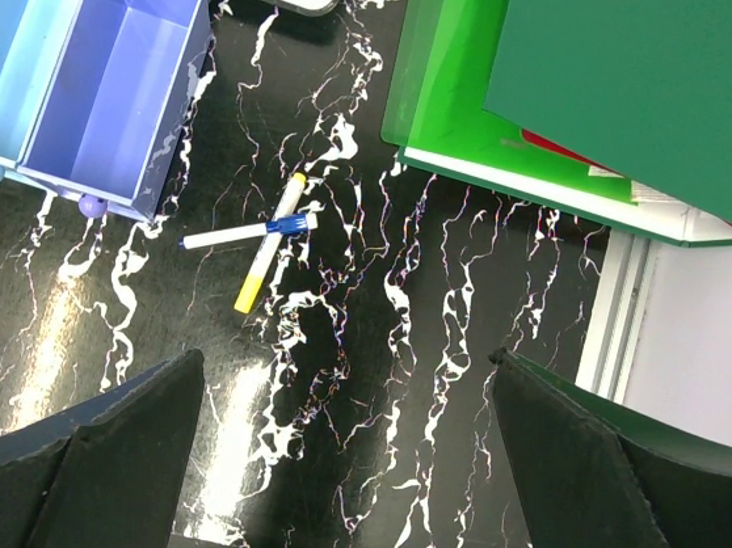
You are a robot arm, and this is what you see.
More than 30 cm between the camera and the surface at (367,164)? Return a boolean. true
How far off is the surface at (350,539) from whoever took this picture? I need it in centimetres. approx. 41.8 cm
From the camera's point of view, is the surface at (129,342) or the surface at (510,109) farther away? the surface at (129,342)
